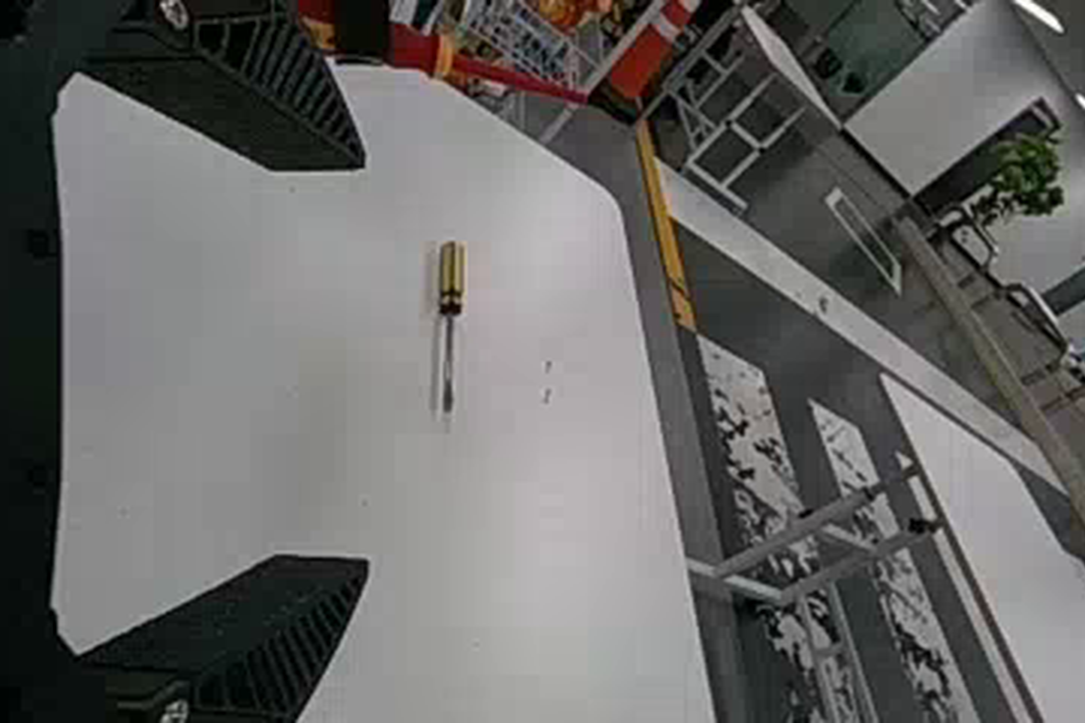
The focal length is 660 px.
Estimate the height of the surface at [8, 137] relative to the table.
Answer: approximately 280mm
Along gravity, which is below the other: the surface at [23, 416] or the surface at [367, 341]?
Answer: the surface at [367, 341]
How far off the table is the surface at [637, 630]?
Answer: approximately 0mm
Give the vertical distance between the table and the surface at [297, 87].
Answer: approximately 265mm
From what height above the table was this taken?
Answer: approximately 352mm
